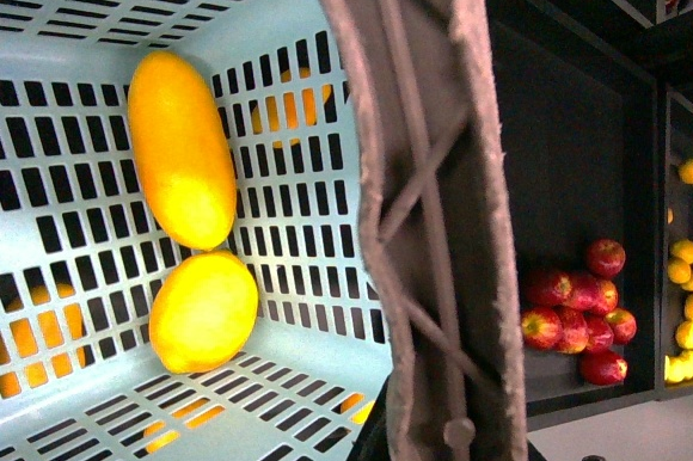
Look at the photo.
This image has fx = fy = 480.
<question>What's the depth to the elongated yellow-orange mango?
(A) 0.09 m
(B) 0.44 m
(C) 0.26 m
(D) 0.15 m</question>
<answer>C</answer>
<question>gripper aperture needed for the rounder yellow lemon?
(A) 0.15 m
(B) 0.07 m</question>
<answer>B</answer>
